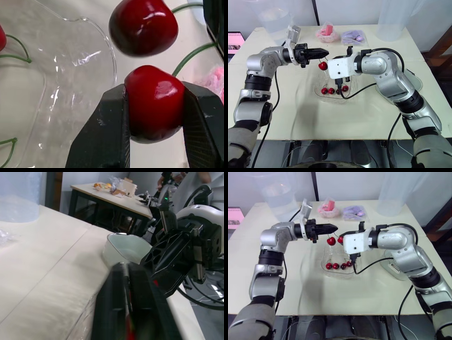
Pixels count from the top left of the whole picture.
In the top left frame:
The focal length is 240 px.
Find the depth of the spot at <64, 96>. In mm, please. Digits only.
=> 253
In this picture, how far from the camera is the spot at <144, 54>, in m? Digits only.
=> 0.105
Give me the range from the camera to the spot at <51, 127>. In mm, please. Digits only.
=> 239
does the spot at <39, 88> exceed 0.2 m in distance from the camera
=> yep
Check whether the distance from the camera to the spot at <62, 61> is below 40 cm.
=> yep
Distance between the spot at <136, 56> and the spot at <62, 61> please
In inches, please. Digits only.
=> 6.3
